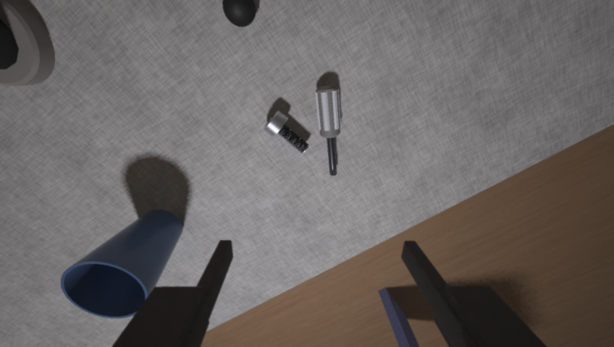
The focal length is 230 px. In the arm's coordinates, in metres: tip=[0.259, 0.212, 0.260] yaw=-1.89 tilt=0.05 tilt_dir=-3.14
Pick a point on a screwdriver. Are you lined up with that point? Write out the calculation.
Screwdriver: at (329, 120)
Going straight down, the gripper lands at: (303, 134)
Gap right in the picture: about 0.029 m
Gap up in the picture: about 0.024 m
Picture right, in the arm's axes = (cos(yaw), sin(yaw)) = (cos(-1.89), sin(-1.89)) = (-0.314, -0.949)
Picture up, in the arm's axes = (-sin(yaw), cos(yaw)) = (0.949, -0.314)
Move = gap right * picture right + gap up * picture up = 0.029 * (-0.314, -0.949) + 0.024 * (0.949, -0.314) = (0.014, -0.035) m
Goal = tip + move = (0.259, 0.212) + (0.014, -0.035) = (0.273, 0.177) m
Length of the move = sqrt(0.014^2 + (-0.035)^2) = 0.038 m
Lined up (within 0.02 m)? 0.038 >= 0.02, so no
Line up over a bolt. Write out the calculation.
Bolt: at (284, 131)
Going straight down, the gripper lands at: (303, 134)
Gap right in the picture: about -0.024 m
Gap up in the picture: about 0.008 m
Picture right, in the arm's axes = (cos(yaw), sin(yaw)) = (cos(-1.89), sin(-1.89)) = (-0.314, -0.949)
Picture up, in the arm's axes = (-sin(yaw), cos(yaw)) = (0.949, -0.314)
Move = gap right * picture right + gap up * picture up = -0.024 * (-0.314, -0.949) + 0.008 * (0.949, -0.314) = (0.015, 0.020) m
Goal = tip + move = (0.259, 0.212) + (0.015, 0.020) = (0.274, 0.232) m
Length of the move = sqrt(0.015^2 + 0.020^2) = 0.025 m
Lined up before the move (within 0.02 m)? 0.025 >= 0.02, so no
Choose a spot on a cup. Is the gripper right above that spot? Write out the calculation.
Cup: at (129, 255)
Going straight down, the gripper lands at: (303, 134)
Gap right in the picture: about -0.189 m
Gap up in the picture: about -0.111 m
Picture right, in the arm's axes = (cos(yaw), sin(yaw)) = (cos(-1.89), sin(-1.89)) = (-0.314, -0.949)
Picture up, in the arm's axes = (-sin(yaw), cos(yaw)) = (0.949, -0.314)
Move = gap right * picture right + gap up * picture up = -0.189 * (-0.314, -0.949) + (-0.111) * (0.949, -0.314) = (-0.046, 0.214) m
Goal = tip + move = (0.259, 0.212) + (-0.046, 0.214) = (0.213, 0.426) m
Length of the move = sqrt((-0.046)^2 + 0.214^2) = 0.219 m
Lined up (within 0.02 m)? 0.219 >= 0.02, so no
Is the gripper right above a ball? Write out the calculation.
Ball: at (240, 11)
Going straight down, the gripper lands at: (303, 134)
Gap right in the picture: about -0.065 m
Gap up in the picture: about 0.126 m
Picture right, in the arm's axes = (cos(yaw), sin(yaw)) = (cos(-1.89), sin(-1.89)) = (-0.314, -0.949)
Picture up, in the arm's axes = (-sin(yaw), cos(yaw)) = (0.949, -0.314)
Move = gap right * picture right + gap up * picture up = -0.065 * (-0.314, -0.949) + 0.126 * (0.949, -0.314) = (0.140, 0.022) m
Goal = tip + move = (0.259, 0.212) + (0.140, 0.022) = (0.399, 0.234) m
Length of the move = sqrt(0.140^2 + 0.022^2) = 0.142 m
Lined up (within 0.02 m)? 0.142 >= 0.02, so no
